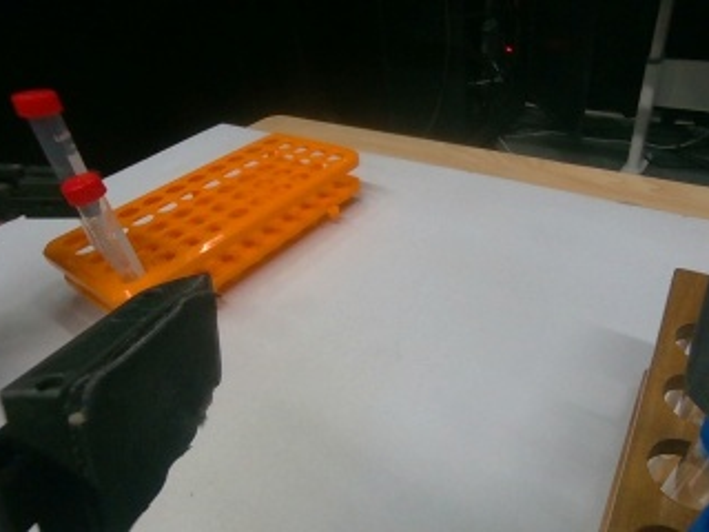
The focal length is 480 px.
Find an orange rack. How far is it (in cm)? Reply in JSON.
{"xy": [233, 209], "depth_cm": 38.3}
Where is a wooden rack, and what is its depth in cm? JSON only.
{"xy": [661, 433], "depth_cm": 15.3}
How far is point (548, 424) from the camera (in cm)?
25.7
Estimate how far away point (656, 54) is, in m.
1.448
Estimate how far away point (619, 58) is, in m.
1.893
